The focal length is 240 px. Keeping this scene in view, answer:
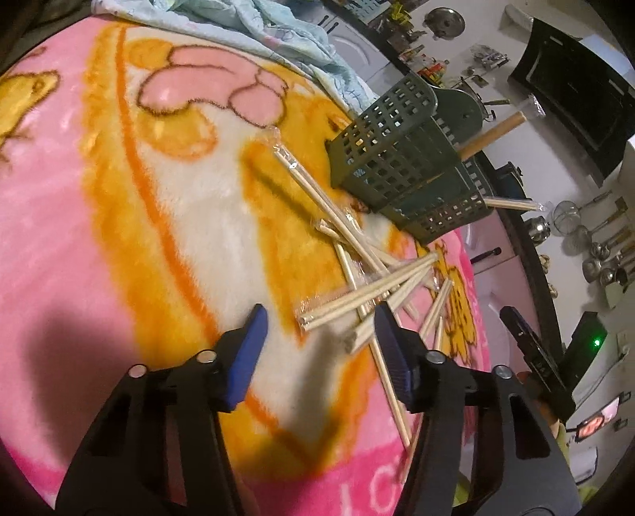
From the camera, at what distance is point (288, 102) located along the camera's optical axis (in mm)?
229

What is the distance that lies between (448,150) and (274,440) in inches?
9.24

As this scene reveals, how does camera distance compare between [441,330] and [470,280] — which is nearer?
[441,330]

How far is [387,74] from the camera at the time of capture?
1.030 m

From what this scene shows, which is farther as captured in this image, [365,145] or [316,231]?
[365,145]

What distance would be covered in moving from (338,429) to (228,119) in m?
0.223

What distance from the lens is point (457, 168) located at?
0.192 metres

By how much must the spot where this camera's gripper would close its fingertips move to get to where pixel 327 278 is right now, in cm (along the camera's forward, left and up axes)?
(3.0, -0.7, 1.8)

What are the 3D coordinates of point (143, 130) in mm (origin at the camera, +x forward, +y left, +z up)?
(105, 104, 73)

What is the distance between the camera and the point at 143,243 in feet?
0.293

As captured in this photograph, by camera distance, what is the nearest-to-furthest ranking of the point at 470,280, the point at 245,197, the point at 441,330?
the point at 245,197
the point at 441,330
the point at 470,280

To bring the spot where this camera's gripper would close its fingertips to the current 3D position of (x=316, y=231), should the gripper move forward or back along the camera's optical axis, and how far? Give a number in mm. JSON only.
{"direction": "forward", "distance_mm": 42}

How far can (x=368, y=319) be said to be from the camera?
0.150 m

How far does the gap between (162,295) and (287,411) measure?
0.264 feet

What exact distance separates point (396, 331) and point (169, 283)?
0.099 m

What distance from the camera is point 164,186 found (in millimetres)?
106

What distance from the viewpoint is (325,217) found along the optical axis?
16.8cm

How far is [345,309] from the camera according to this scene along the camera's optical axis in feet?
0.483

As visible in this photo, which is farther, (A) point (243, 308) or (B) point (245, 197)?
(B) point (245, 197)

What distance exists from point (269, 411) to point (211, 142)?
0.160 meters

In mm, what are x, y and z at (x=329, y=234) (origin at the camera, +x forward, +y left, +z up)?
(169, -8, 12)

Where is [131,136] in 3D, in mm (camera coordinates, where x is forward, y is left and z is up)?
(98, 107, 66)

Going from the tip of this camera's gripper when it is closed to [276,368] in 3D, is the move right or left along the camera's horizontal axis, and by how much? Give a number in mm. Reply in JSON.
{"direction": "left", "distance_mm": 20}

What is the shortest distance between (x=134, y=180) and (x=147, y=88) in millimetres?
88

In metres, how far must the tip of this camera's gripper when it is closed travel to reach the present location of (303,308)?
0.010

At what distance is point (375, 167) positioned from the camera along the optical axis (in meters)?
0.196

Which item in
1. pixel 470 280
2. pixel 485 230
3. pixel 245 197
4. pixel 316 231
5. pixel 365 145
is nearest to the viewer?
pixel 245 197
